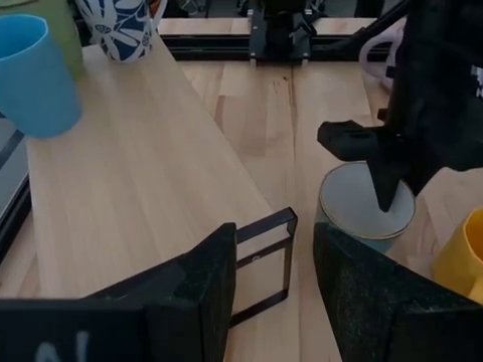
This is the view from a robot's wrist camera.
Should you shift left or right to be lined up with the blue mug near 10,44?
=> Left
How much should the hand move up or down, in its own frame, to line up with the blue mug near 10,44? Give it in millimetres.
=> 77 mm up
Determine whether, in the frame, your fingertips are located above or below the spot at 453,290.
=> Above
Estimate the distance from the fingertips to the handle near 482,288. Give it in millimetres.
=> Approx. 292 mm
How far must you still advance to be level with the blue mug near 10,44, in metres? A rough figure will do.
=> Approx. 0.26 m
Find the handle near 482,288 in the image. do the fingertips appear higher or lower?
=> Higher
